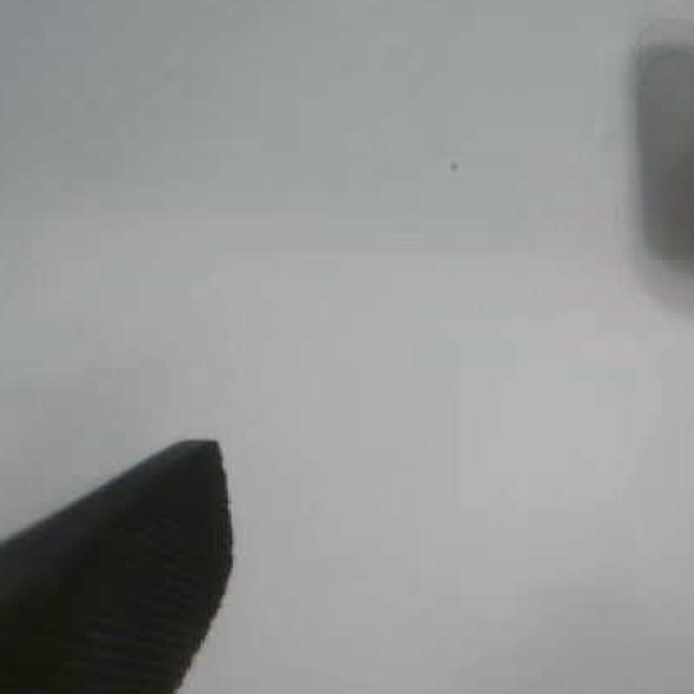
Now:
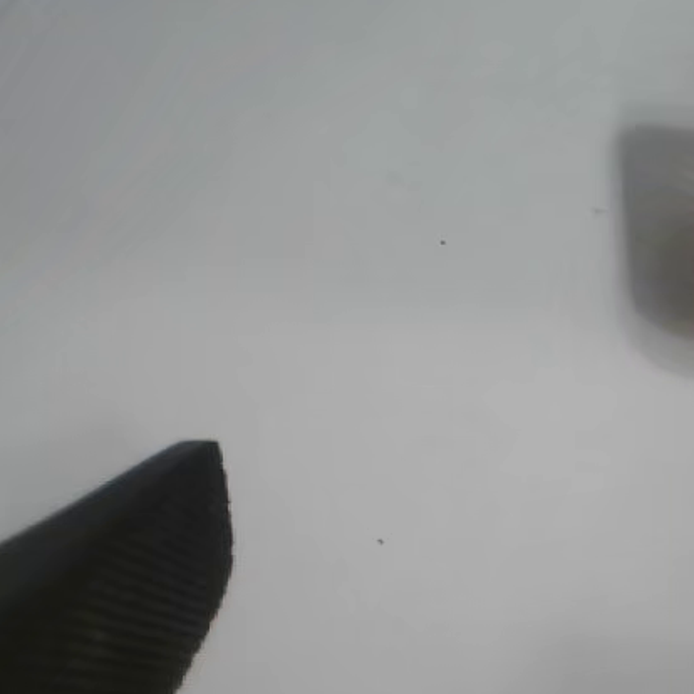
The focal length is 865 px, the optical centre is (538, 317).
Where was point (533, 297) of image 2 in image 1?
[540, 231]
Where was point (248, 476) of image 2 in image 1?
[243, 419]
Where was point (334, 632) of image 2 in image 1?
[331, 580]
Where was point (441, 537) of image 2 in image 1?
[441, 484]
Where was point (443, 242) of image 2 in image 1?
[445, 170]
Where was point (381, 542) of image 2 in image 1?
[379, 488]
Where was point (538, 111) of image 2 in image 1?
[549, 26]
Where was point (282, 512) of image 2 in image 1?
[278, 456]
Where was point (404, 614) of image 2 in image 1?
[403, 562]
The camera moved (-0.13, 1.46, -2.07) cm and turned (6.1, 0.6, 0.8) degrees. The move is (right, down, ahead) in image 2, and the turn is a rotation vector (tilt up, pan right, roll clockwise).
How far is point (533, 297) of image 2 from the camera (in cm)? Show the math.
Match in image 1: (540, 231)
Lens distortion: small
Without the rotation = (540, 231) rotated by (-6.1, -0.6, -0.8) degrees = (530, 323)
Shift in y = 323 - 297 = 26 px
Pixels from centre = 323 - 317 = 6 px
Depth = (focal length · move down - pixels from centre · move ahead) / shift = (865 · 1.46 - 6 · (-2.07)) / 26 = (1262.9 - (-12.42)) / 26 = 1275.32 / 26 = 49.1 cm
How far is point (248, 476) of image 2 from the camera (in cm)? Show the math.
Match in image 1: (243, 419)
Lens distortion: small
Without the rotation = (243, 419) rotated by (-6.1, -0.6, -0.8) degrees = (229, 519)
Shift in y = 519 - 476 = 43 px
Pixels from centre = 519 - 317 = 202 px
Depth = (focal length · move down - pixels from centre · move ahead) / shift = (865 · 1.46 - 202 · (-2.07)) / 43 = (1262.9 - (-418.14)) / 43 = 1681.04 / 43 = 39.1 cm
